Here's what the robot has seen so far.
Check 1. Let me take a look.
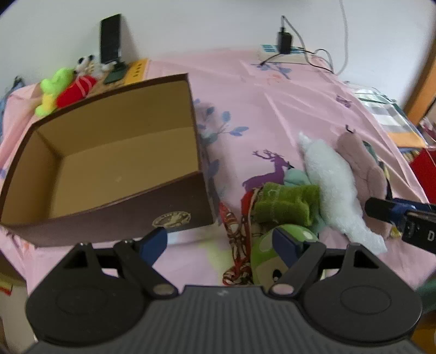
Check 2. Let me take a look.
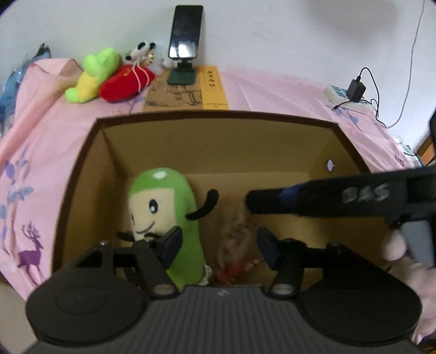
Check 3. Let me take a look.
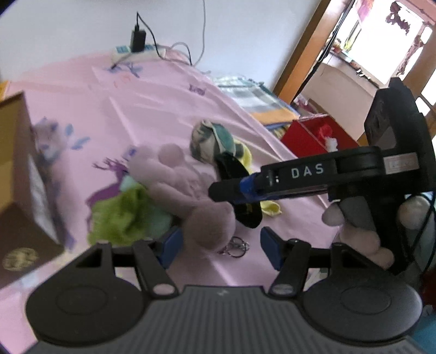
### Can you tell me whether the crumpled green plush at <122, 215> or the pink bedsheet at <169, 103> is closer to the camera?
The crumpled green plush.

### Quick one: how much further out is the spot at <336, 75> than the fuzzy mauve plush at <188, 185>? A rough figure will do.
1.62 m.

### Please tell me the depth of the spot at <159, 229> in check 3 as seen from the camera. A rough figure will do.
0.19 m.

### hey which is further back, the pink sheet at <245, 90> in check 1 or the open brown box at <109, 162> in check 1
The pink sheet.

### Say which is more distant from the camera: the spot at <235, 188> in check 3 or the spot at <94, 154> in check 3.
The spot at <94, 154> in check 3.

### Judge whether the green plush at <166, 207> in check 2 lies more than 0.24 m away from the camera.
No.

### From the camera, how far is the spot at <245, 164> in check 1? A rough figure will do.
0.31 m.

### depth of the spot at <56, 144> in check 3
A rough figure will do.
0.24 m.

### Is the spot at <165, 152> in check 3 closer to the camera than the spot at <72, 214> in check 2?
No.

